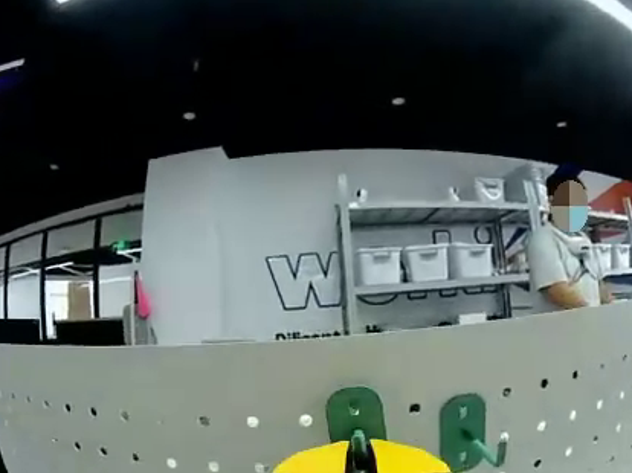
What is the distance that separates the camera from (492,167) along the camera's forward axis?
289.5cm

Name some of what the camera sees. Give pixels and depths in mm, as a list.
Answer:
- white perforated mounting plate [141, 449]: 130 mm
- green hook [356, 415]: 120 mm

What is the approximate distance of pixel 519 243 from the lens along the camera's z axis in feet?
8.893

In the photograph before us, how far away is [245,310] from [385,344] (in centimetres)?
253.5

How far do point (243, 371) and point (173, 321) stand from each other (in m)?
2.585

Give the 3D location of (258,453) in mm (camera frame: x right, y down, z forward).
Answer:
(-31, 102, 128)

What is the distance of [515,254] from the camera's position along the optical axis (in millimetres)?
2663

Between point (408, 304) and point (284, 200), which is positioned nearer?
point (408, 304)

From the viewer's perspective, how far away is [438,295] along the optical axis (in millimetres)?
2657

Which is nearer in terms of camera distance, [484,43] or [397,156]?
[484,43]

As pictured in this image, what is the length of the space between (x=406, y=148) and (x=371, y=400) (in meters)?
3.071

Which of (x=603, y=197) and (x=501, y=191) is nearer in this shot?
(x=501, y=191)

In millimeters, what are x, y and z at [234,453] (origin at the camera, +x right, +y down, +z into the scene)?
(-44, 103, 128)

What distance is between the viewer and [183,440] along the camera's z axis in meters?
0.131

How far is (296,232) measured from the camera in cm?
272.6

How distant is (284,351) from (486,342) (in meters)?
0.097

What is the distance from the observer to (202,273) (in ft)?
8.276

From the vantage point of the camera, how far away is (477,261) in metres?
2.146
